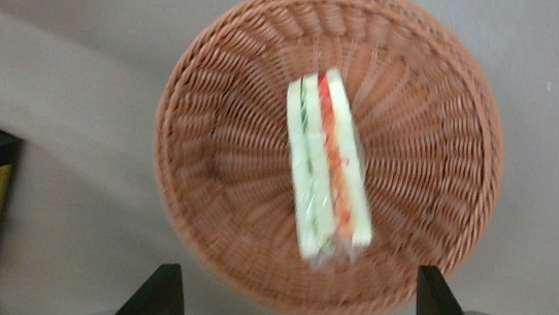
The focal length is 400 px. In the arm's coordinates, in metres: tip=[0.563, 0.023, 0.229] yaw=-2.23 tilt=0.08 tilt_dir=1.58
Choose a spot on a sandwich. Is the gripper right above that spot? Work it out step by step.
Sandwich: at (328, 164)
Spot straight below the gripper: (326, 176)
Offset right in the picture ≈ 0.001 m
Offset up in the picture ≈ 0.007 m
Picture right, in the arm's axes = (cos(yaw), sin(yaw)) = (cos(-2.23), sin(-2.23)) = (-0.612, -0.790)
Picture up, in the arm's axes = (-sin(yaw), cos(yaw)) = (0.790, -0.612)
Move = offset right × picture right + offset up × picture up = 0.001 × (-0.612, -0.790) + 0.007 × (0.790, -0.612) = (0.005, -0.005) m
Goal = tip + move = (0.563, 0.023) + (0.005, -0.005) = (0.568, 0.018) m
Length of the move = √(0.005² + (-0.005)²) = 0.007 m
Lined up (within 0.02 m)? 0.007 < 0.02, so yes
